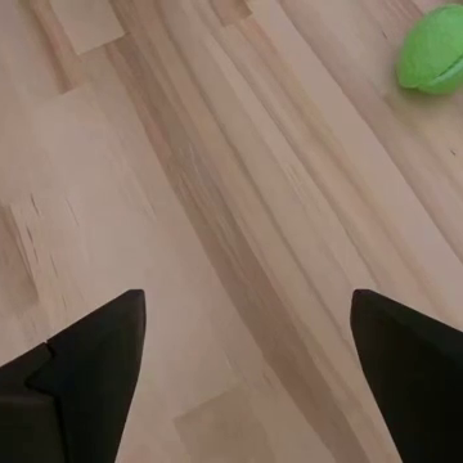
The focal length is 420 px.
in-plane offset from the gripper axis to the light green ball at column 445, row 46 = 0.14 m to the right, 0.08 m up
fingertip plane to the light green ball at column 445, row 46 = 0.20 m
